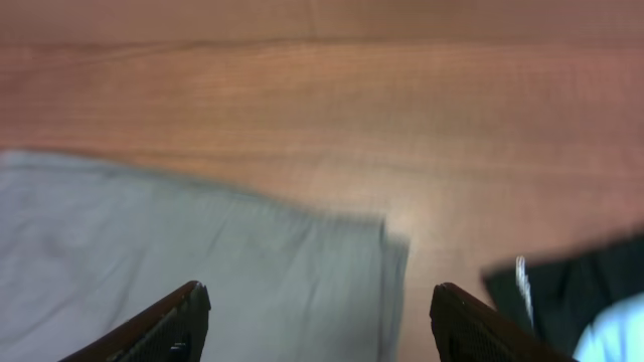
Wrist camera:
**Question:** Which way, and how far, should the hand shift sideways to be centered on the shorts at 202,262?
a. 12.7 centimetres right
b. 12.7 centimetres left
**Answer:** b

**Question:** Is the black garment at 574,293 positioned less than 10 centimetres from the arm's fingertips?
a. Yes
b. No
**Answer:** b

**Question:** How far is the shorts at 202,262 from me, looking through this camera?
a. 72.9 centimetres
b. 17.0 centimetres
c. 35.2 centimetres
**Answer:** c

